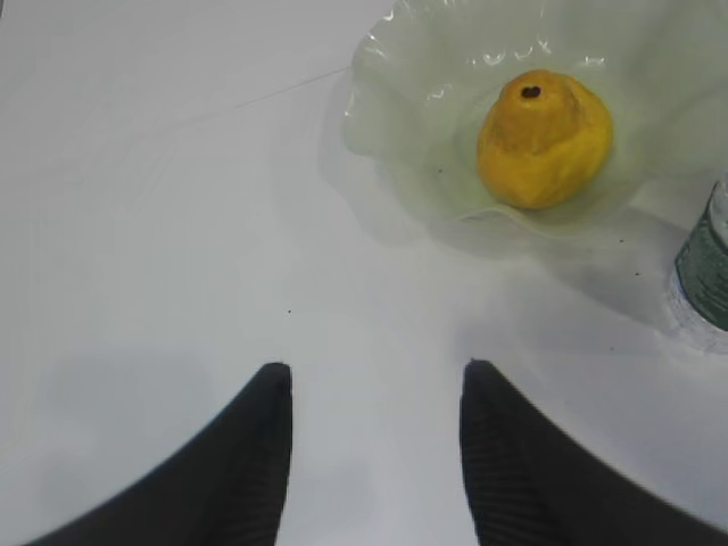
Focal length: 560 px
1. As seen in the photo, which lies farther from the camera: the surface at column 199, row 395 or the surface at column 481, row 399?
surface at column 199, row 395
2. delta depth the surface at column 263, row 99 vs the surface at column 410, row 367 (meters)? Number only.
0.138
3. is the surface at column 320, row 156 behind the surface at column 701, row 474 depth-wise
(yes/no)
Yes
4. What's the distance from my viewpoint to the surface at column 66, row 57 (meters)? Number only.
0.538
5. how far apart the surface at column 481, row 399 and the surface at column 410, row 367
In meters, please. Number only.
0.210
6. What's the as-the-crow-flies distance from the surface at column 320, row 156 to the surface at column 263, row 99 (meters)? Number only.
0.084
